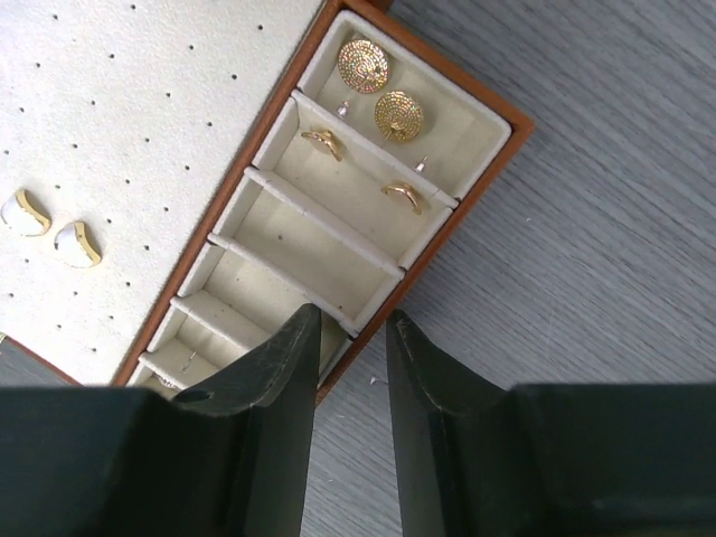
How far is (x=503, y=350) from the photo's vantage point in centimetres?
15.2

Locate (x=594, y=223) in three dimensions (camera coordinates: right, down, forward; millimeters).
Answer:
(74, -14, 137)

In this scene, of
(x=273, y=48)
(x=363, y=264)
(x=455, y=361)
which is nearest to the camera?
(x=455, y=361)

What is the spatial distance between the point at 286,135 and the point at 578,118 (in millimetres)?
87

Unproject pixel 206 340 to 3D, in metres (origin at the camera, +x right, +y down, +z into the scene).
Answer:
(-0.055, 0.026, 0.158)

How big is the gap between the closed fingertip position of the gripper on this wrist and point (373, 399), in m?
0.036

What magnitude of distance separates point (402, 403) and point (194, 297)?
0.298 feet

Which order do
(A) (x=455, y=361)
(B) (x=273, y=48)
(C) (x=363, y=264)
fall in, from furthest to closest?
(C) (x=363, y=264)
(B) (x=273, y=48)
(A) (x=455, y=361)

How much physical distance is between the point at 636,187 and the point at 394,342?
0.089 m

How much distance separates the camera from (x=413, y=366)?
9.4 cm

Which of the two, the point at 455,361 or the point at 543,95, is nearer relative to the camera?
the point at 455,361

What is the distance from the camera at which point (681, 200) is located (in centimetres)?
13.1

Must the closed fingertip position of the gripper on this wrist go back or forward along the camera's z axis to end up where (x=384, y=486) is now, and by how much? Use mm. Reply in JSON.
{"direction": "forward", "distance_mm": 25}

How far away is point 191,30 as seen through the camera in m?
0.120

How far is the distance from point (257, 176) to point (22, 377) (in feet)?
0.486

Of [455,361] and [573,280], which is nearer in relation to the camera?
[455,361]

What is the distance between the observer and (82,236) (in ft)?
0.463

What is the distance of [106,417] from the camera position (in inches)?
1.29

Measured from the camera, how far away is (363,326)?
0.455 feet

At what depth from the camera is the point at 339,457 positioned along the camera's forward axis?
0.568 ft

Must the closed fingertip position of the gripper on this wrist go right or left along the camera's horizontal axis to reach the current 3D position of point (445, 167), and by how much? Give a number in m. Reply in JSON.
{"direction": "right", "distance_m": 0.028}

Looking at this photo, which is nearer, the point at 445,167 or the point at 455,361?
the point at 455,361

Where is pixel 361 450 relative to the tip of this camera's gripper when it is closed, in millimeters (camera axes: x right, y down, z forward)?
(4, 53, 21)

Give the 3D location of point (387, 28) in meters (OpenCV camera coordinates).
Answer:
(0.007, -0.063, 0.114)

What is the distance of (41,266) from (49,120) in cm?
4.9

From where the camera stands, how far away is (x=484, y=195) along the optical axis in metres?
0.140

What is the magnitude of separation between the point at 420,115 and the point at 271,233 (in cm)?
5.9
